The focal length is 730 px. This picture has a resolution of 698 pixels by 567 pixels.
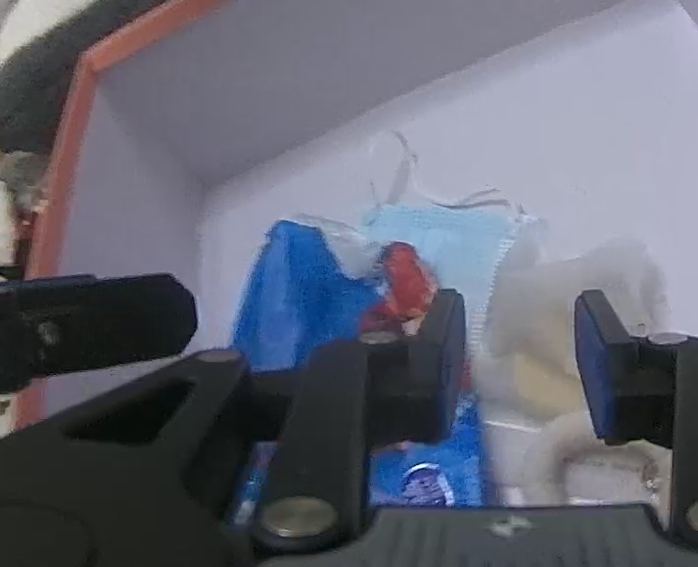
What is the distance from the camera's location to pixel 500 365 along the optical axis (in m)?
0.285

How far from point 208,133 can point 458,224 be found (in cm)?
15.8

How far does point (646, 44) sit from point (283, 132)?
8.09 inches

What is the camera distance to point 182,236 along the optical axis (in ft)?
1.303

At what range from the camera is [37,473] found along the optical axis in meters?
0.072

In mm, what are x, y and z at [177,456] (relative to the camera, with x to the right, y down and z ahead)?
(-19, 19, 77)

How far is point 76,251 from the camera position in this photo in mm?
302

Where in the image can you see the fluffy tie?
(572, 303)

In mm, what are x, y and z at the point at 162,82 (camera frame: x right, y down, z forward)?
(-102, -101, 369)

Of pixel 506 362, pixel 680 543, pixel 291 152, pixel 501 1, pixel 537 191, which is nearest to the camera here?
pixel 680 543

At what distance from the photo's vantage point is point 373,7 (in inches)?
13.69

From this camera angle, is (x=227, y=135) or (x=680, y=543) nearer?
(x=680, y=543)

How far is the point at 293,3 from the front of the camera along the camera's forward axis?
0.342 meters

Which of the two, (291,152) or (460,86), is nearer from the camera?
(460,86)

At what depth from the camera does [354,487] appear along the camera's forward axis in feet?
0.241

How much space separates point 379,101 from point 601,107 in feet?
0.418

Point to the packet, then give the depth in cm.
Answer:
(298, 293), 28.9 cm

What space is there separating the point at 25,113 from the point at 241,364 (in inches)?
15.72

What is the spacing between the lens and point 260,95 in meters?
0.384
